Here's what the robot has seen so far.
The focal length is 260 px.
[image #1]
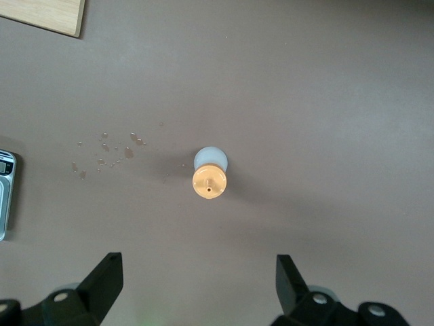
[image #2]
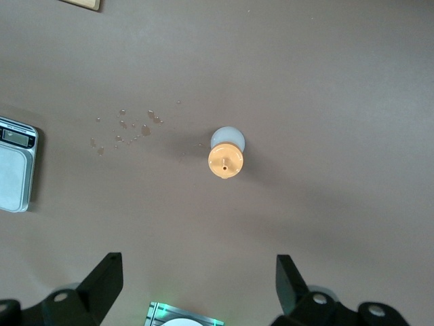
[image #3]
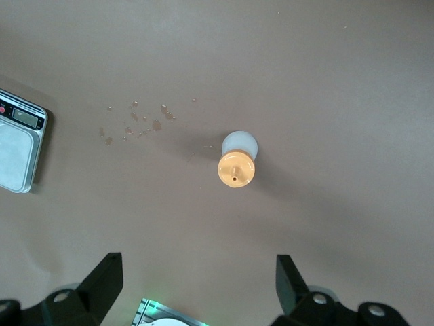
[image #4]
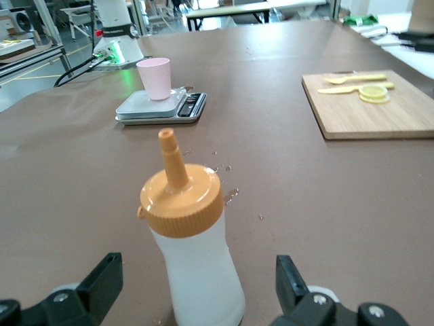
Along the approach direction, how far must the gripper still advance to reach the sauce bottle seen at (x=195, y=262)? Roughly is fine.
1 cm
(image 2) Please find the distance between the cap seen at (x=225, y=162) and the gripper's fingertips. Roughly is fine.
24 cm
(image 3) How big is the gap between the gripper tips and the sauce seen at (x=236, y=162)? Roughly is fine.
22 cm
